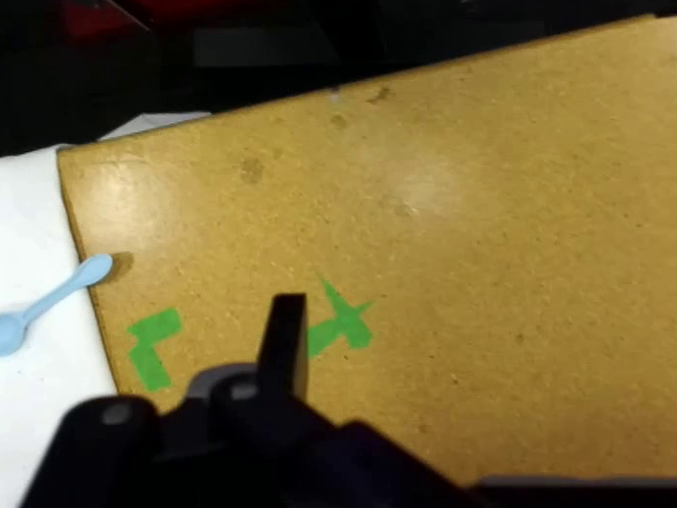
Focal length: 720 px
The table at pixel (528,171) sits 0.55 m from the camera.
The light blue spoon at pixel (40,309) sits 0.61 m from the camera.
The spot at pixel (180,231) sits 0.59 m from the camera.
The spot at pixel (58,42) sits 1.30 m from the camera.
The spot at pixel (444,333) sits 0.57 m from the camera.
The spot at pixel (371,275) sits 0.57 m from the camera.
